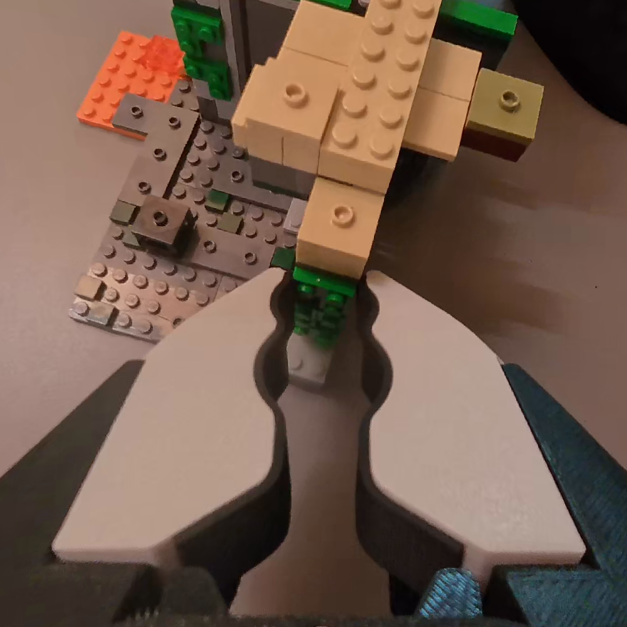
Relative to the camera, the lego model located at 352,76 sits at a depth of eleven centimetres.
From where the picture was taken, the dark grey studded baseplate located at 145,278 is about twenty centimetres away.
Out of pixel 312,122 and pixel 123,581, closest to the camera is pixel 123,581.
From the camera, pixel 517,166 is more distant than pixel 212,540 by fifteen centimetres.
The distance of pixel 41,44 from the dark grey studded baseplate located at 145,278 is about twelve centimetres.
The range from the camera to pixel 516,332 is twenty centimetres.
